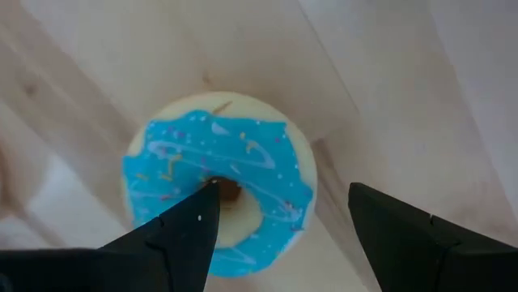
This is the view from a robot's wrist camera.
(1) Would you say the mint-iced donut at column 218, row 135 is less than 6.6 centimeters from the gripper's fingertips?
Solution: Yep
